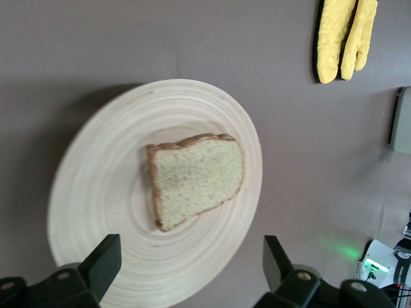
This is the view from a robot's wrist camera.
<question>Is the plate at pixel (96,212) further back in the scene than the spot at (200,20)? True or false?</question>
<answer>false</answer>
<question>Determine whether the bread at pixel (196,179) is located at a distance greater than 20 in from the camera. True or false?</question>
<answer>false</answer>
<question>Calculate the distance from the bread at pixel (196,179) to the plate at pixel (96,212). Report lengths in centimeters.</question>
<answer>12.9 cm</answer>
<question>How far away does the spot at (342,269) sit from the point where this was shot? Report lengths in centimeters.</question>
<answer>91.4 cm</answer>
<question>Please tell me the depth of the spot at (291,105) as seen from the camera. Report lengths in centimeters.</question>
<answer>50.3 cm</answer>
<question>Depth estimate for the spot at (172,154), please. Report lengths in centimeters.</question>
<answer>30.7 cm</answer>
